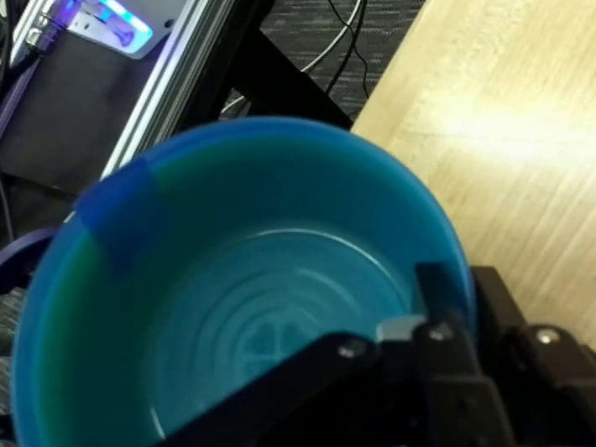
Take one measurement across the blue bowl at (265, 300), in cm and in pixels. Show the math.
True size ≈ 12.3 cm
Edges: (12, 403), (415, 177)
Size in the image = √((415 - 12)² + (403 - 177)²) = 462 px
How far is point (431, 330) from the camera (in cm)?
12.7
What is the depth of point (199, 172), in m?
0.185
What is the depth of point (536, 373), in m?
0.115
